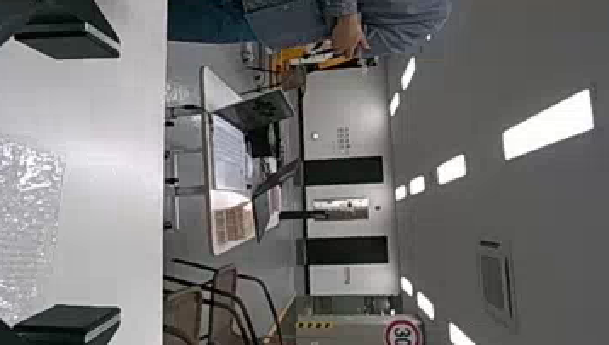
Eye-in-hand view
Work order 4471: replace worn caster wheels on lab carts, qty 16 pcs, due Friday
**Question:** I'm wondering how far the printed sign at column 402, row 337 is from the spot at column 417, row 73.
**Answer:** 4.70m

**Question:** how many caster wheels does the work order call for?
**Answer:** It calls for 16 pcs.

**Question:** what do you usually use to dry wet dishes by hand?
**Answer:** A dish towel

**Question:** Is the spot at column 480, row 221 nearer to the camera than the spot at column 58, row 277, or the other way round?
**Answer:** the spot at column 58, row 277

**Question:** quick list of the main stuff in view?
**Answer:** Tables, chairs, a person, ceiling lights, a round sign

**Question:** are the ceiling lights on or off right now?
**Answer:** The ceiling lights are on.

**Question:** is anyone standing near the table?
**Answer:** Yes, one person

